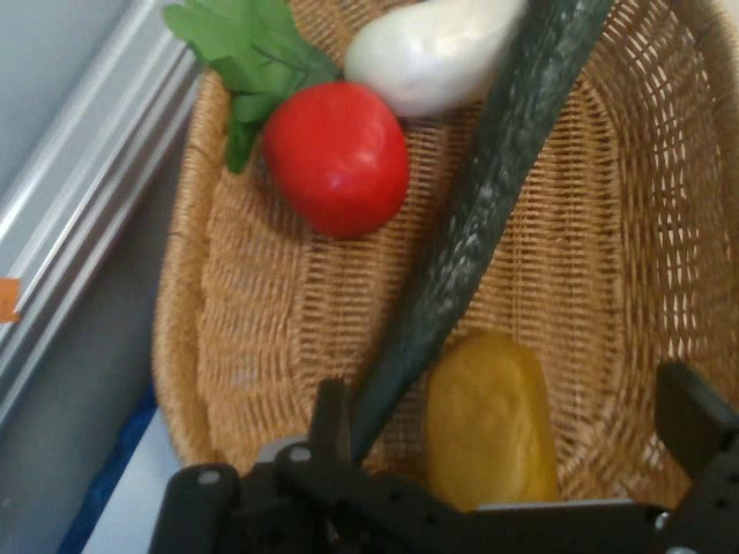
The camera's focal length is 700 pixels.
distance camera to the long dark cucumber at (486, 196) (inches) ... 13
spatial distance the long dark cucumber at (486, 196) to the brownish-yellow potato at (491, 421) (inches) ... 4
real distance the red radish at (338, 156) to the basket at (254, 323) (inches) ... 4
more remote of the basket at (254, 323) and the brownish-yellow potato at (491, 421) ... basket
lens-to-red radish at (338, 156) distance (inches) ... 13
pixel (30, 341) depth (from camera) (inches) ... 15
true distance pixel (646, 262) to the white vegetable at (433, 51) (inches) ... 6
